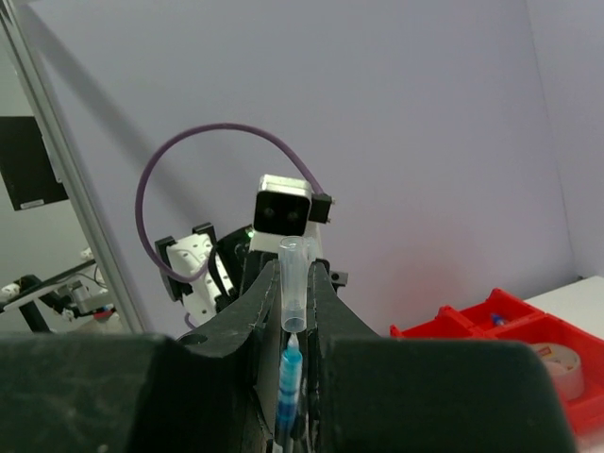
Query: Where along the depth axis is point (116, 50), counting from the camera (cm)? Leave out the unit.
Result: 71.3
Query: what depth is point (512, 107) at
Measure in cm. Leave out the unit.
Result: 83.2
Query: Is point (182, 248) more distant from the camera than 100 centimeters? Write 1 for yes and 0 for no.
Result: 0
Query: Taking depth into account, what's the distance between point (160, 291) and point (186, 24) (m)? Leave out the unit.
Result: 0.544
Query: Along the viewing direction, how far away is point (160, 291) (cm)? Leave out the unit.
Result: 78.4
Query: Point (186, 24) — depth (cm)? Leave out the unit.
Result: 72.2
